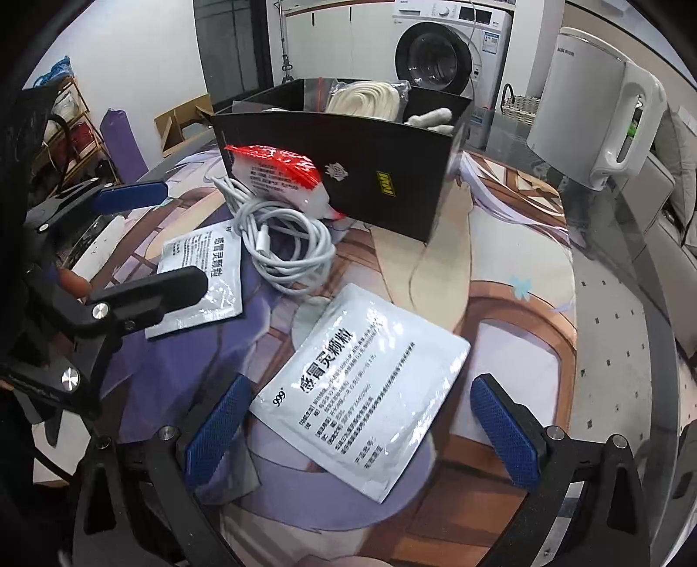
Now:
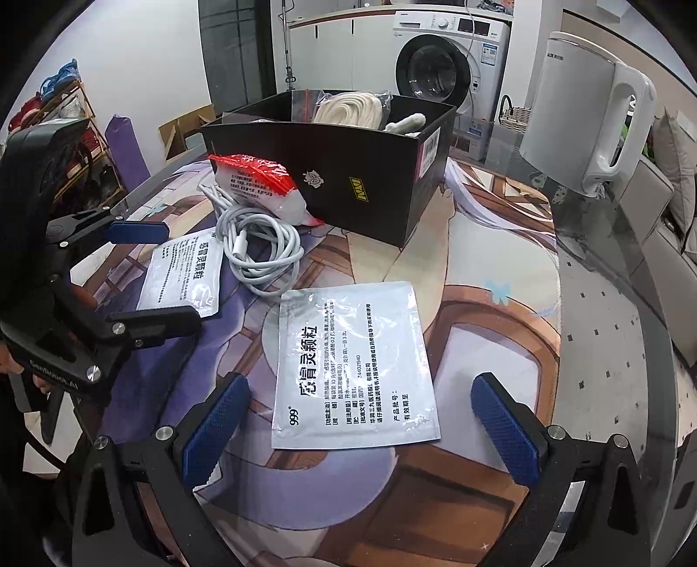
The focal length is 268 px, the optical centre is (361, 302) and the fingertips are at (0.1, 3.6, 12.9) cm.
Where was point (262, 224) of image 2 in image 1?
[286, 218]
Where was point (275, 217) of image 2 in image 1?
[301, 211]
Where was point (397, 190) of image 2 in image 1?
[428, 186]
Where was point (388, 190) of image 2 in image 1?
[418, 186]
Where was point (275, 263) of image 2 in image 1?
[308, 262]
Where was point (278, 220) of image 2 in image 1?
[305, 216]
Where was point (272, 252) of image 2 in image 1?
[296, 247]
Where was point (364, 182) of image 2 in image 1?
[392, 177]
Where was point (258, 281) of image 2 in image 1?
[287, 280]
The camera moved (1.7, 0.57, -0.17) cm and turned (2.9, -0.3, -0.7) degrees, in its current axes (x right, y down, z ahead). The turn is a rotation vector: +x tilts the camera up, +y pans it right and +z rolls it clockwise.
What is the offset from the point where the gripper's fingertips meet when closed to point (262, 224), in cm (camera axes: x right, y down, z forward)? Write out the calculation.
Same point in image 1: (286, 218)
Lens distortion: too large to triangulate
Depth ≈ 14.2 cm
Right of the camera ≈ -5.6 cm
Down from the camera ≈ -4.5 cm
Offset = (right, down, depth) − fingertips = (-5.6, -4.5, 14.2) − (0.1, 3.6, 12.9) = (-5.7, -8.1, 1.3) cm
Would closing now pinch that exact spot? no
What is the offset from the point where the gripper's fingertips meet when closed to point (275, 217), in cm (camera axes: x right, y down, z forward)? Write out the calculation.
Same point in image 1: (301, 211)
Lens distortion: too large to triangulate
Depth ≈ 14.0 cm
Right of the camera ≈ -4.8 cm
Down from the camera ≈ -4.8 cm
Offset = (right, down, depth) − fingertips = (-4.8, -4.8, 14.0) − (0.1, 3.6, 12.9) = (-4.9, -8.4, 1.1) cm
Would closing now pinch that exact spot? no
